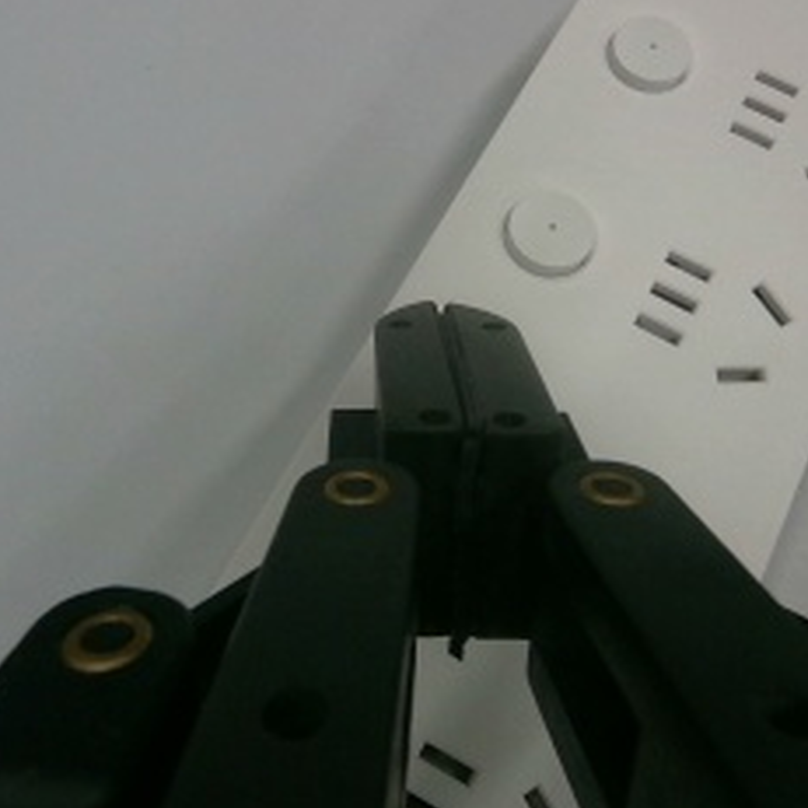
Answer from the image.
(1) How wide is the round button from the gripper's point of view (meters)? Number only.
Solution: 0.015
(2) How far off is the round button from whoever took this picture (meters)? Number only.
Solution: 0.125
